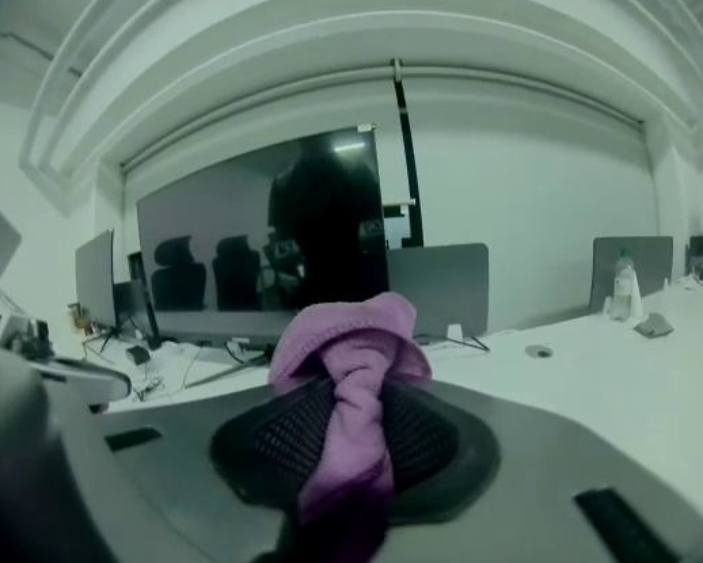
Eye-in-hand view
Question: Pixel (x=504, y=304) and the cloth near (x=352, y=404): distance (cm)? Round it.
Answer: About 88 centimetres

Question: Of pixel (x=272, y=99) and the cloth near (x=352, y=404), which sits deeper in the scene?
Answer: Pixel (x=272, y=99)

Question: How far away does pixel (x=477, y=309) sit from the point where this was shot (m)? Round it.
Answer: About 0.45 metres

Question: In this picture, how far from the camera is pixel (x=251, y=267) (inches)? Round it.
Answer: About 14 inches

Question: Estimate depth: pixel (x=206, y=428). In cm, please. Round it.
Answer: About 5 centimetres

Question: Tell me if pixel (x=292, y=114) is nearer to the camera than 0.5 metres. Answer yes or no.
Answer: No

